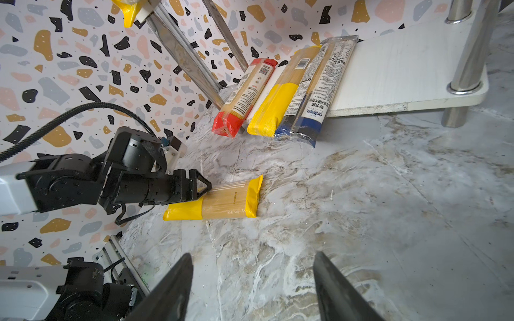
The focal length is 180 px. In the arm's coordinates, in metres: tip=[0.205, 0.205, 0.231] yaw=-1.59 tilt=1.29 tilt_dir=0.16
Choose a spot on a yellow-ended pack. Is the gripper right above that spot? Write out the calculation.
Yellow-ended pack: pixel (266, 119)
Where the gripper would land: (339, 309)
Error right in the image ~ -0.031 m
Error up in the image ~ 0.288 m
Image right, in the arm's axes = (cos(yaw), sin(yaw)) = (cos(-1.59), sin(-1.59)) = (-0.019, -1.000)
Image up, in the arm's axes = (-sin(yaw), cos(yaw)) = (1.000, -0.019)
Move = error right * image right + error up * image up = -0.031 * (-0.019, -1.000) + 0.288 * (1.000, -0.019) = (0.289, 0.026) m
Target = tip + move = (0.205, 0.205) + (0.289, 0.026) = (0.494, 0.231) m
Distance to move = sqrt(0.289**2 + 0.026**2) = 0.290 m
Lined up (within 0.02 m)? 0.290 >= 0.02, so no
